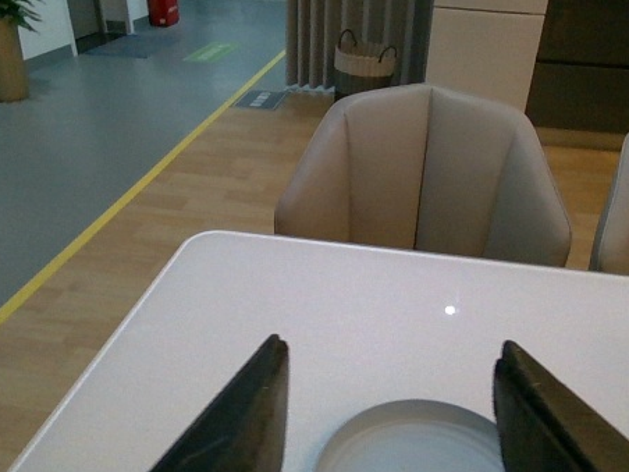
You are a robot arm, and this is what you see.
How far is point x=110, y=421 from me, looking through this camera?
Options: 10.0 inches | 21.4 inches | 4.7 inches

21.4 inches

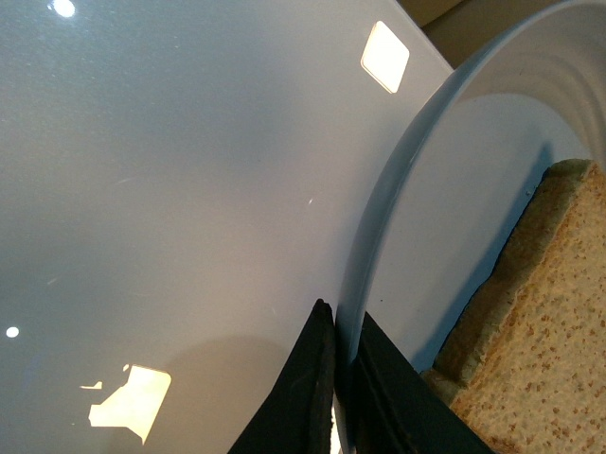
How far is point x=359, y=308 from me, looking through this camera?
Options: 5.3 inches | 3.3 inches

3.3 inches

